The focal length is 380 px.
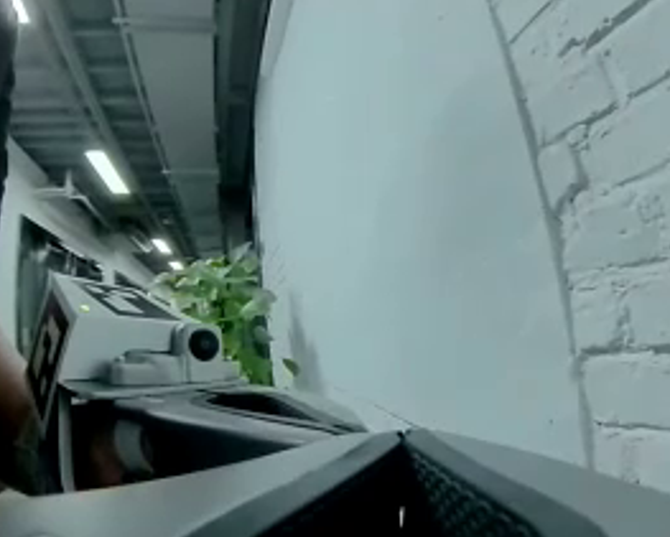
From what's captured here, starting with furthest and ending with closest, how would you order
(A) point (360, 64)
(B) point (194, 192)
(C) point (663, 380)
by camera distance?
(B) point (194, 192)
(A) point (360, 64)
(C) point (663, 380)

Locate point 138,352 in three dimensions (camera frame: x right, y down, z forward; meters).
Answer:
(-0.099, 0.042, 0.188)

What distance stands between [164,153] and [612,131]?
128.54 inches

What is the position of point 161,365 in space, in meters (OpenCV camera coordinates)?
(-0.086, 0.047, 0.187)

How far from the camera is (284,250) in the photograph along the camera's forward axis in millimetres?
1676

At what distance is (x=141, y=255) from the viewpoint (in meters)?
5.094

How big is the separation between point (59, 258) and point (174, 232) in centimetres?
150.0

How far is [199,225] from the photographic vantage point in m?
4.355

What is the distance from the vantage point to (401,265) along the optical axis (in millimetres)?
607

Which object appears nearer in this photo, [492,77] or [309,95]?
[492,77]

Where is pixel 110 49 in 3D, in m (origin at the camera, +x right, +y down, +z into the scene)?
(-1.504, -1.372, 2.198)

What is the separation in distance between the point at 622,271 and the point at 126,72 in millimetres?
3058

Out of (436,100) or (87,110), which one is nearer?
(436,100)

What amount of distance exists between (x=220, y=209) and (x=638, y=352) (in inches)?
160.83

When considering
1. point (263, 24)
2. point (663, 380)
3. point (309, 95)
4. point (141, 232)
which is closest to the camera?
point (663, 380)

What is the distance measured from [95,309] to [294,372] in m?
1.332

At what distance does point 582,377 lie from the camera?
0.285 m

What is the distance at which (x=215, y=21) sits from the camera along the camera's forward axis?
189.5 cm

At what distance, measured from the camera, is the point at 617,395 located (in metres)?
0.250

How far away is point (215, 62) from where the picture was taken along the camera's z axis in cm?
220.8

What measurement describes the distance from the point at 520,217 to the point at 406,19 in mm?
396

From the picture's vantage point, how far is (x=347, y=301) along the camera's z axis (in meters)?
0.880

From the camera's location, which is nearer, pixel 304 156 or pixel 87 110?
pixel 304 156
